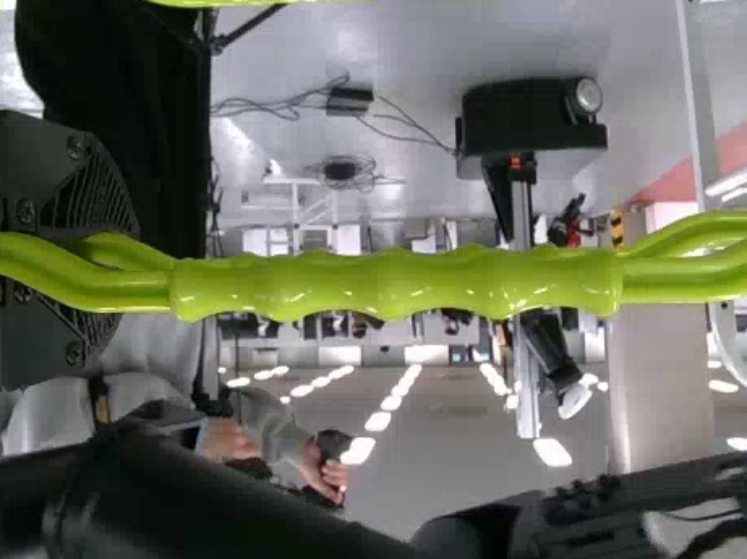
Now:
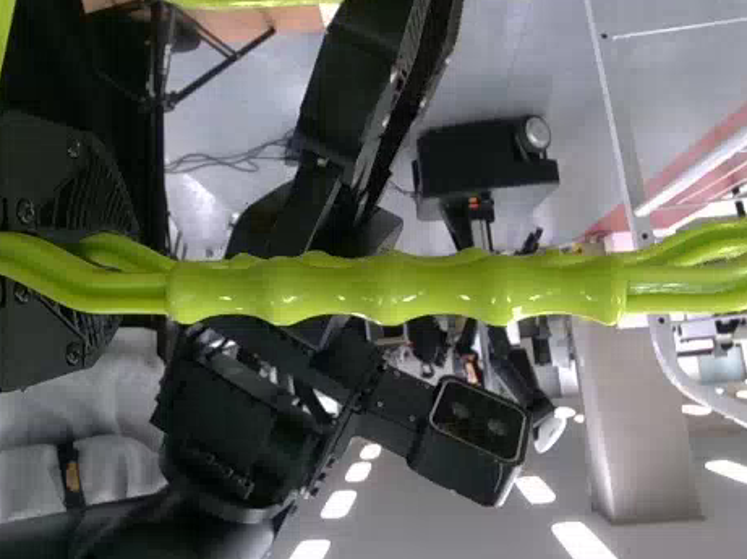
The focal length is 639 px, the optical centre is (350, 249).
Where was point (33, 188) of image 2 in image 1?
on the gripper
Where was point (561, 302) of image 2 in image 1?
moved
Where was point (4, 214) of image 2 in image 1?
on the gripper
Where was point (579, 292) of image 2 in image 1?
moved
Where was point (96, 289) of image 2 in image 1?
moved
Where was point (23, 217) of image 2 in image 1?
on the gripper
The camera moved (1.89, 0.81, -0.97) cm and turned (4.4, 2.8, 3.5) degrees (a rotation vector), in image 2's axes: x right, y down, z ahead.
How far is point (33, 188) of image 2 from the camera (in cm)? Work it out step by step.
Match in image 1: it moves with the camera, so can't triangulate
Estimated depth: about 15.2 cm
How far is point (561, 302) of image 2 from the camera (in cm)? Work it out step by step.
Match in image 1: it moved, so can't triangulate
Estimated depth: about 13.1 cm
